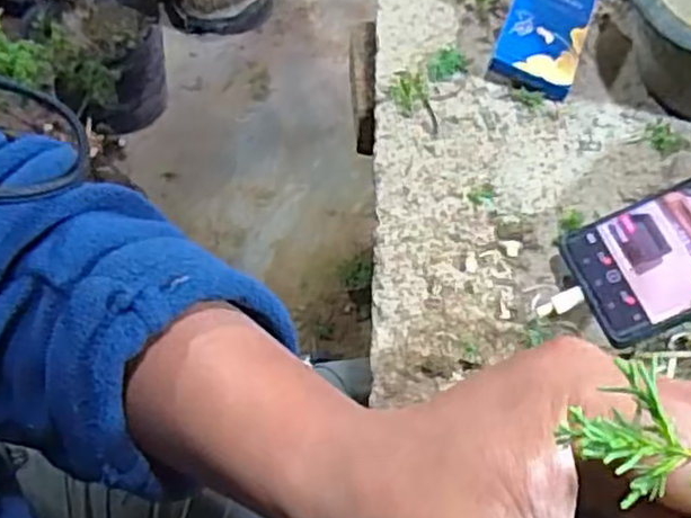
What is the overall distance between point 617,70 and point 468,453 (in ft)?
1.424

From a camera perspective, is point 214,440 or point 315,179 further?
point 315,179

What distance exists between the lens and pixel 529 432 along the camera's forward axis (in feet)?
0.620

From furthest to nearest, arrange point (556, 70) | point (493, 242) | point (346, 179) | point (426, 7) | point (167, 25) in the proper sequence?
1. point (167, 25)
2. point (346, 179)
3. point (426, 7)
4. point (556, 70)
5. point (493, 242)

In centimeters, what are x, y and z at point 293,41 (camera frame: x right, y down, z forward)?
(-9.6, -40.7, 153.0)

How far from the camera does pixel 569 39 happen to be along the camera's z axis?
548 mm

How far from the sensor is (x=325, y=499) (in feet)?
0.711

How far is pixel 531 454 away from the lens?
187 millimetres

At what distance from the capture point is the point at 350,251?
1.302 metres

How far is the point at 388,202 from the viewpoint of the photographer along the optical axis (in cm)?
48.6

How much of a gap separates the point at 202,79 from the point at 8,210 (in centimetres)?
124.1

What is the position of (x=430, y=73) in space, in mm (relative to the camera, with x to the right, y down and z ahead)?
(57, -124, 541)

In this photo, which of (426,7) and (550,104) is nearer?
(550,104)

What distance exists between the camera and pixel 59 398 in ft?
0.916

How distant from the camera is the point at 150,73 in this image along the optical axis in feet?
4.324

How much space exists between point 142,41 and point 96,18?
7.7 centimetres

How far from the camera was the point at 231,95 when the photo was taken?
147.0 cm

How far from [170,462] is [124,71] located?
1.011 metres

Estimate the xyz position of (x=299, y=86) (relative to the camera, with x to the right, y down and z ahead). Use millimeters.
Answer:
(-81, -304, 1433)

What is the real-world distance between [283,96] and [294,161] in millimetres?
151

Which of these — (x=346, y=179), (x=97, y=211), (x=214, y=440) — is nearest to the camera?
(x=214, y=440)

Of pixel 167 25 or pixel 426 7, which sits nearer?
pixel 426 7

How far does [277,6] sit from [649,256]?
1.314 m
